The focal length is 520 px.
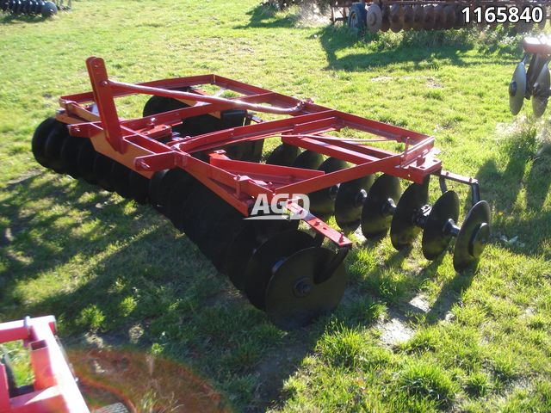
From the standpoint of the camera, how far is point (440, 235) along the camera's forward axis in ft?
10.5

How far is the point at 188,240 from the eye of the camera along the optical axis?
3545 millimetres

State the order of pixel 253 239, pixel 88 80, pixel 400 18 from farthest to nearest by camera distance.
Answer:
pixel 400 18, pixel 88 80, pixel 253 239

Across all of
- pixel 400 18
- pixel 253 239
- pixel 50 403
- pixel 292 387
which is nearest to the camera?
pixel 50 403

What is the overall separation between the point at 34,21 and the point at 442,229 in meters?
15.2

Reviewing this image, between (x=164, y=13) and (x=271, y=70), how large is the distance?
9340 mm

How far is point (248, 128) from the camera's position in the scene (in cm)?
339

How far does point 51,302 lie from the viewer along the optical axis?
290cm

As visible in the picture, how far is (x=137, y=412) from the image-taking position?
217cm

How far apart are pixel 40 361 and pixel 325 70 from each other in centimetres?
736

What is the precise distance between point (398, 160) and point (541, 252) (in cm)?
123

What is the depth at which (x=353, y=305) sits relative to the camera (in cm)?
292

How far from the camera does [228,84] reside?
4.55m

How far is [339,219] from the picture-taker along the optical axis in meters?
3.59

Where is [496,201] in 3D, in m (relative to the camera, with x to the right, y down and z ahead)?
(1.76, -0.04, 4.12)

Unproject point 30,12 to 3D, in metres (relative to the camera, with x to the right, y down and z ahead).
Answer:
(-7.37, -5.84, 15.59)

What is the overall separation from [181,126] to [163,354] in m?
2.58

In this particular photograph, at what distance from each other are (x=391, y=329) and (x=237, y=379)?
90 cm

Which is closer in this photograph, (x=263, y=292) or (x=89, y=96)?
(x=263, y=292)

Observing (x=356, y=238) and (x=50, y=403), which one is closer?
(x=50, y=403)

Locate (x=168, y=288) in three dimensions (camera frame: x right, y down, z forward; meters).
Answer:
(-0.63, 0.49, 3.06)

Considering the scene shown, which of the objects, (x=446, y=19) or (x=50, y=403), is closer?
(x=50, y=403)

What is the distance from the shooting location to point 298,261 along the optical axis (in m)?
2.51
